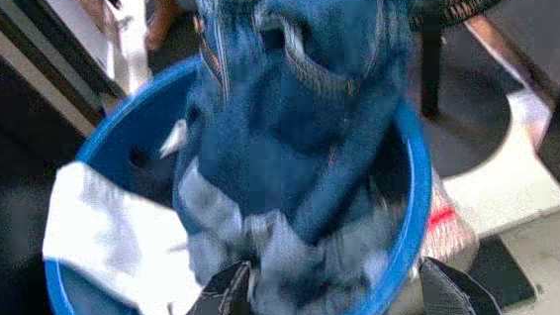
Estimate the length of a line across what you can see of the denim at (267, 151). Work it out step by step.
Physical size ≈ 15.5 cm
Edges: (186, 145), (375, 160)
Size in pixels = √((375 − 186)² + (160 − 145)²) = 190 px
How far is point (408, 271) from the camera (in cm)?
24.1
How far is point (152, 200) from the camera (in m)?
0.412
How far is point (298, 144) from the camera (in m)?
0.294
